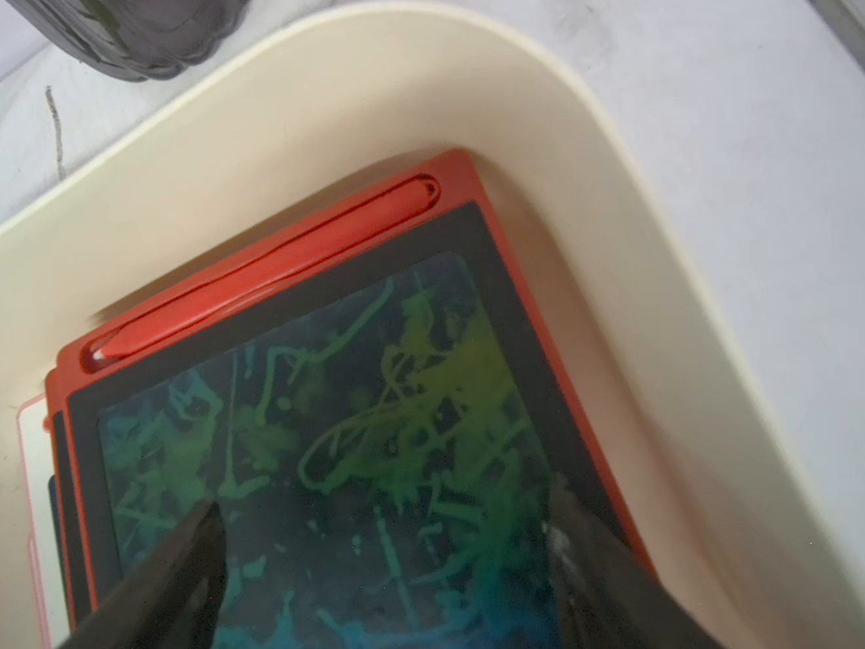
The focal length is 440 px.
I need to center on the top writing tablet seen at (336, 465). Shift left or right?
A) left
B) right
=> A
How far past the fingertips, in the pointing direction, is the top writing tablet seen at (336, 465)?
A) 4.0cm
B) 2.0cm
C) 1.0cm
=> B
